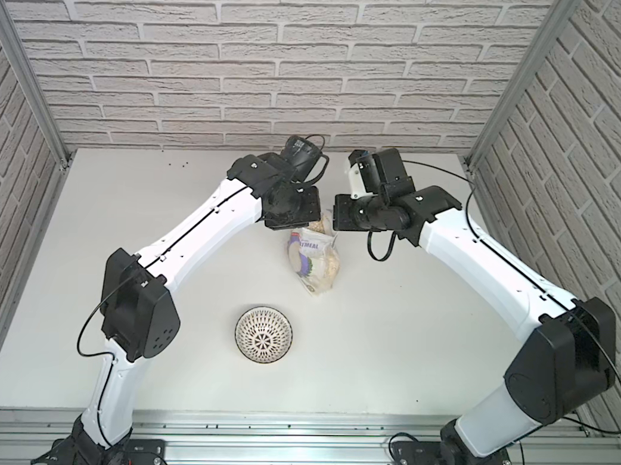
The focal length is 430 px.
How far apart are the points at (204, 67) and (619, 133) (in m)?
0.841
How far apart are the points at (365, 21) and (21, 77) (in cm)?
81.1
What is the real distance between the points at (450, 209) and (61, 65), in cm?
91.9
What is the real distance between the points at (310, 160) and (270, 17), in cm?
42.7
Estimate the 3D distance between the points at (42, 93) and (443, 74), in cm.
100.2
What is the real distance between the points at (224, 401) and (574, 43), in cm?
101.6
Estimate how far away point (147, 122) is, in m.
1.168
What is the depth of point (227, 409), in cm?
81.4
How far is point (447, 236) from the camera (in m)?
0.553
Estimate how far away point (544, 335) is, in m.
0.433
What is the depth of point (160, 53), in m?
1.006
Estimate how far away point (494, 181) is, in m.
1.175
